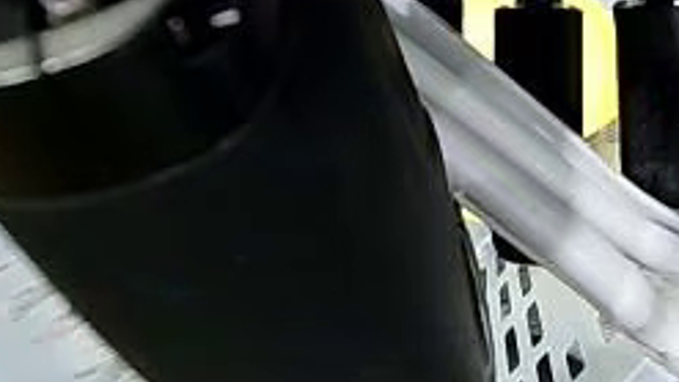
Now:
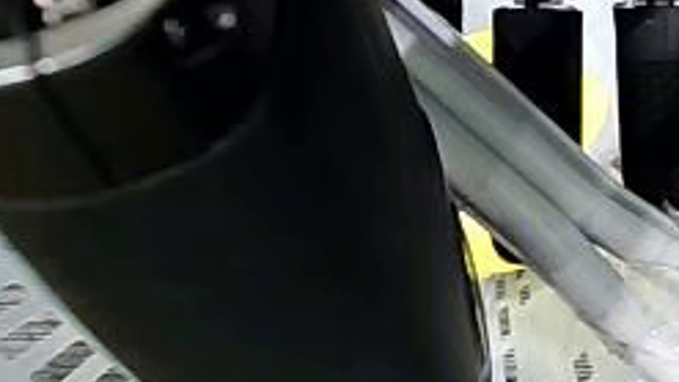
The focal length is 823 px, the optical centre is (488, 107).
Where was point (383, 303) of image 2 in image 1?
on the gripper
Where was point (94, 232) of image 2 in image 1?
on the gripper
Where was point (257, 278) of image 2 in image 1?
on the gripper
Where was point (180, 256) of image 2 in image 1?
on the gripper
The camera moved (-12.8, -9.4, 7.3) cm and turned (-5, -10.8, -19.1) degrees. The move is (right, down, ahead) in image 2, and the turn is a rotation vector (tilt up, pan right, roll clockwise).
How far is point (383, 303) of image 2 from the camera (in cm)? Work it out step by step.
Same point in image 1: it moves with the camera, so can't triangulate
Depth ≈ 8.3 cm
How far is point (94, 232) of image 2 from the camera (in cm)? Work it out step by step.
Same point in image 1: it moves with the camera, so can't triangulate
Depth ≈ 6.5 cm
